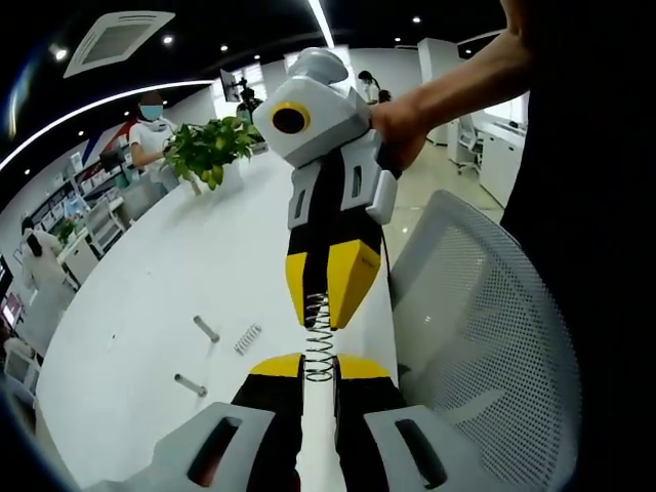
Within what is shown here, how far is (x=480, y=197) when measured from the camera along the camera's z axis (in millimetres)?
1978

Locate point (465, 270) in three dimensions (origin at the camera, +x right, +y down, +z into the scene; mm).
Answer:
(174, 18, 223)

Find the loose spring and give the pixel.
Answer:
[247, 338]

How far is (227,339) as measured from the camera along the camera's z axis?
11.53 inches

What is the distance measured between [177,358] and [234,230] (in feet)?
1.191

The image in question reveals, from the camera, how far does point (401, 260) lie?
326 mm

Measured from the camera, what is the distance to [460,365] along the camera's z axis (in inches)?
7.86

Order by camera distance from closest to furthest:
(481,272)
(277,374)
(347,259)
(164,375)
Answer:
(277,374), (347,259), (481,272), (164,375)

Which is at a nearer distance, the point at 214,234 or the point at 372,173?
the point at 372,173

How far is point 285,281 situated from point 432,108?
33.7 cm

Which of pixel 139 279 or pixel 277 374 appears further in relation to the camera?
pixel 139 279

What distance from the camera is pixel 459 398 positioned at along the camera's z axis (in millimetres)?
171

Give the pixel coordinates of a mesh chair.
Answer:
(482,308)

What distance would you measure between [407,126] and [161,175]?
61.18 inches

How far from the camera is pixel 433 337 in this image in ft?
0.840

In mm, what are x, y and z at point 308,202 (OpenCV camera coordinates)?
(-11, -38, 155)

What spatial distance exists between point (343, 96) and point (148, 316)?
51.0 cm

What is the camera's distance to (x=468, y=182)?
227.6 cm

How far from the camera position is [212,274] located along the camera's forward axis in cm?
41.7
